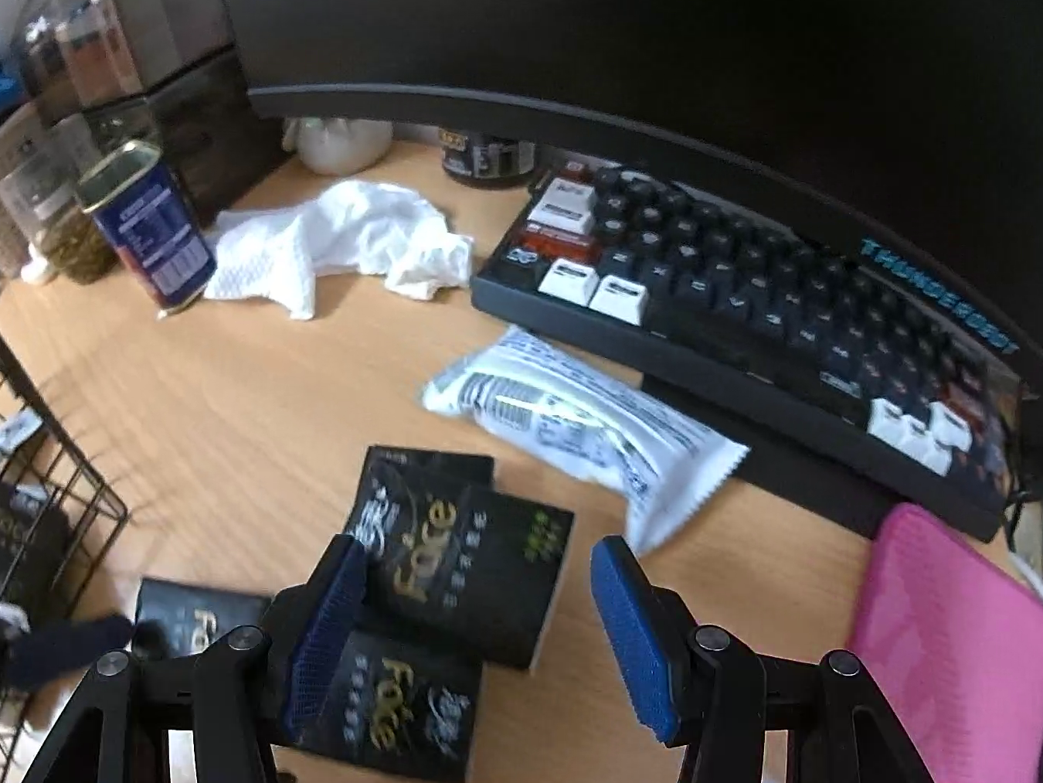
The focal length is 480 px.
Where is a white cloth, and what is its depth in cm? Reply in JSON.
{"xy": [368, 228], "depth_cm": 24.2}
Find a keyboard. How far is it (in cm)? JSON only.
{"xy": [656, 277], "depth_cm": 19.2}
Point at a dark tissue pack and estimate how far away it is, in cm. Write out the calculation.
Location: (467, 559)
Edge pixels: (348, 520), (557, 582)
Size in the image = √((557 - 348)² + (582 - 520)²) = 218 px
Physical size ≈ 6.0 cm
Distance = focal length · physical size / size in the image = 480 · 6.0 / 218 = 13.2 cm
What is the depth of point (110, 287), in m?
0.264
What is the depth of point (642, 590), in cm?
9.2
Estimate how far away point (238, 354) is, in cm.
21.8
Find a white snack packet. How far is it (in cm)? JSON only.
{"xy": [531, 395], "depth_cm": 16.1}
